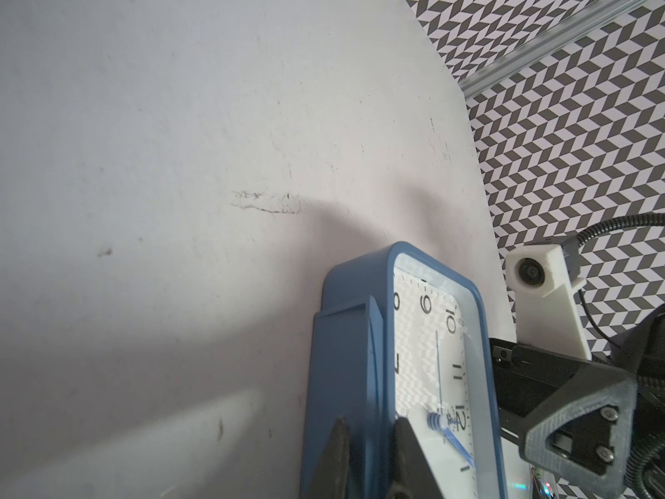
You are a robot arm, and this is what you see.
Prompt: Camera distance of the spot at 60,409 (meters)? Roughly is fine.
Response: 0.07 m.

Prompt: The spot at 261,111 from the spot at 215,483, distance (meters)? Roughly is fine.
Response: 0.14 m.

Prompt: How far into the scene is the spot at 429,383, counting from the camera (meters)? Roughly is fine.
Response: 0.15 m.

Prompt: Which would the camera see as farther away: the spot at 156,312 or the spot at 235,228?
Response: The spot at 235,228.

Prompt: Which one is less deep in the scene, the spot at 464,399 or the spot at 261,111?
Response: The spot at 261,111.

Prompt: Compute the depth of the spot at 215,483 in camera coordinates. Measure in meters. Roughly is fine.
Response: 0.09 m.

Prompt: how far away is the spot at 156,312 from the spot at 235,228
Measure in meters. Roughly is fine.
Response: 0.04 m.

